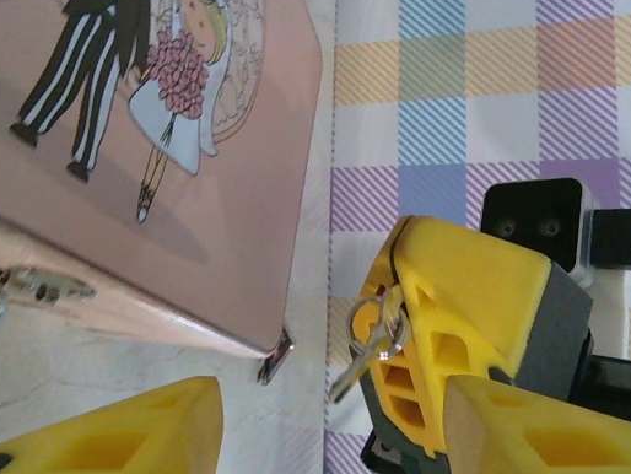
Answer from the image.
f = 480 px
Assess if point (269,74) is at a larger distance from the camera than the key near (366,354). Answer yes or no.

yes

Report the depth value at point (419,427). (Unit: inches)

5.2 in

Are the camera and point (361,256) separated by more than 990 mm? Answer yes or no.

no

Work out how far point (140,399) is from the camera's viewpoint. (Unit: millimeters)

81 mm

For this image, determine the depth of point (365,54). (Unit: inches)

26.1 in

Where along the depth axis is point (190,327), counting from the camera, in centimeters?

15.5 cm

